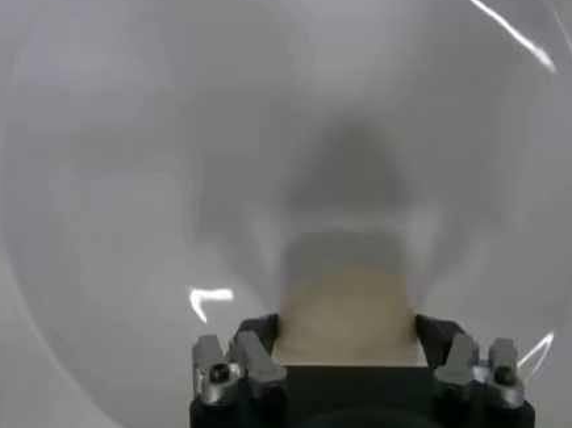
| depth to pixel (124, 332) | 9.3 inches |
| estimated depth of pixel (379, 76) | 9.4 inches |
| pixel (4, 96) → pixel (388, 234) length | 8.7 inches |
